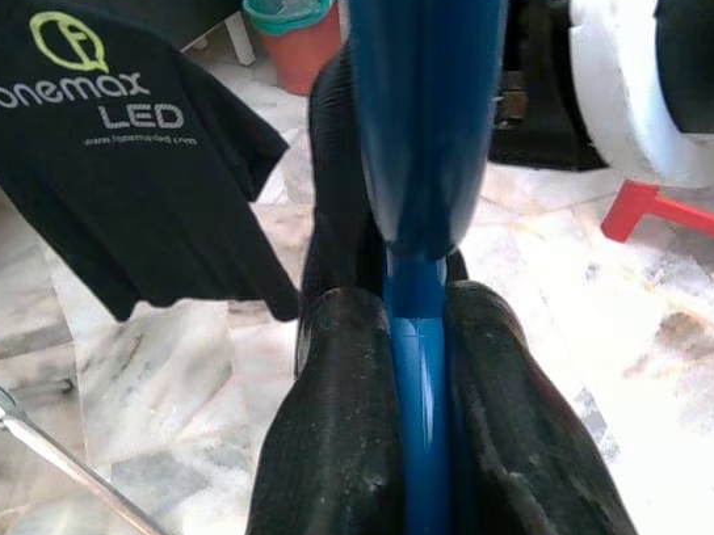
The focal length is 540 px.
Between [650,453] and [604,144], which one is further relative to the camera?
[650,453]

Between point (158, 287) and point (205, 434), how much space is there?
29.7 cm

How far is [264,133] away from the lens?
68.5 centimetres

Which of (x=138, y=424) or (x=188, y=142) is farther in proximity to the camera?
(x=138, y=424)

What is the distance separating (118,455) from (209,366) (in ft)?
0.74

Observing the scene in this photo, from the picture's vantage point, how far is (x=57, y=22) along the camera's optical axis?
0.54 m

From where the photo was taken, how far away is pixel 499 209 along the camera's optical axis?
1.20 m

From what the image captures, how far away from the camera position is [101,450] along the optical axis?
3.296ft

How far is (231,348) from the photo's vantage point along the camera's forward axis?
1.10 meters

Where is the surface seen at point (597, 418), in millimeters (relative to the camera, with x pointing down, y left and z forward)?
(264, -420, 917)

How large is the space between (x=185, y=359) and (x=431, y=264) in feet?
3.61

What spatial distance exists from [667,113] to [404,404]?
0.264 ft

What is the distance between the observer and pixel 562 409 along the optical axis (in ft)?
0.21

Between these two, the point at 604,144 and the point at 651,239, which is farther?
the point at 651,239

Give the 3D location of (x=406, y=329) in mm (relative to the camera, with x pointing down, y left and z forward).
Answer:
(9, -7, 80)

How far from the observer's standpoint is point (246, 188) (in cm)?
73.1

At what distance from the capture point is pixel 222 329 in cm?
112.8

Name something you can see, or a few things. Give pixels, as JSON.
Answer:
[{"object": "blue hanger", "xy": [421, 156]}]
